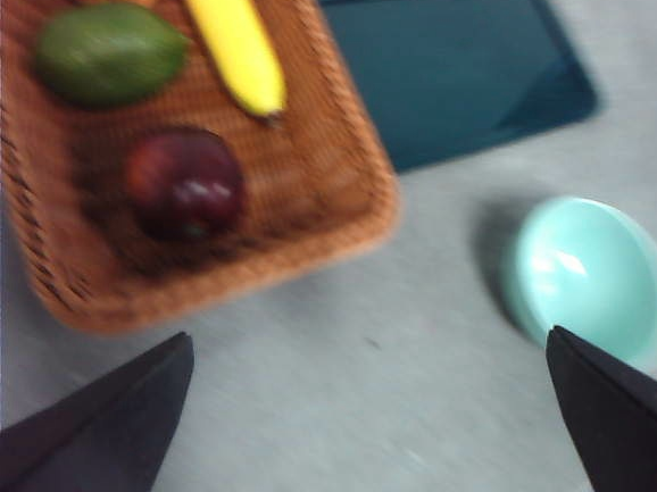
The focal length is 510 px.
Seen from the camera, the wicker basket lies at a depth of twelve inches.
Seen from the camera, the green fruit lies at a depth of eleven inches.
Seen from the camera, the plum lies at a depth of eleven inches.
A gripper closing on the green fruit needs an opening of about two inches.
